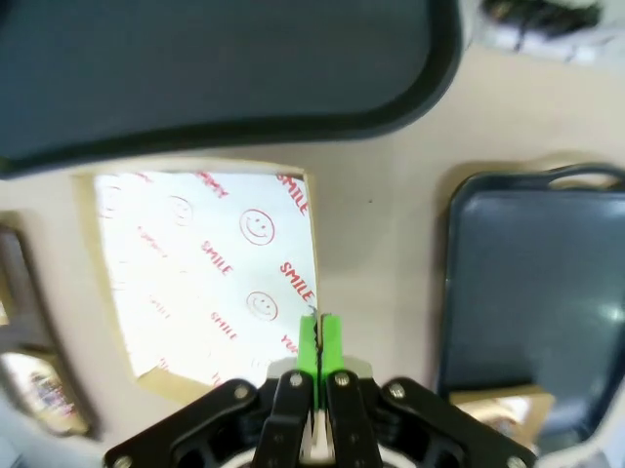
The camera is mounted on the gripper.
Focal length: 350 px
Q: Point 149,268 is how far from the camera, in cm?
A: The depth is 32.5 centimetres.
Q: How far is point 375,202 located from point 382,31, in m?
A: 0.145 metres
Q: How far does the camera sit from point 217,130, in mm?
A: 288 millimetres from the camera.
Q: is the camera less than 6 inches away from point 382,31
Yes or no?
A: no
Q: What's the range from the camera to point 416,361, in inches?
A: About 13.9 inches from the camera.
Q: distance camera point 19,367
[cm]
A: About 40.0 centimetres.
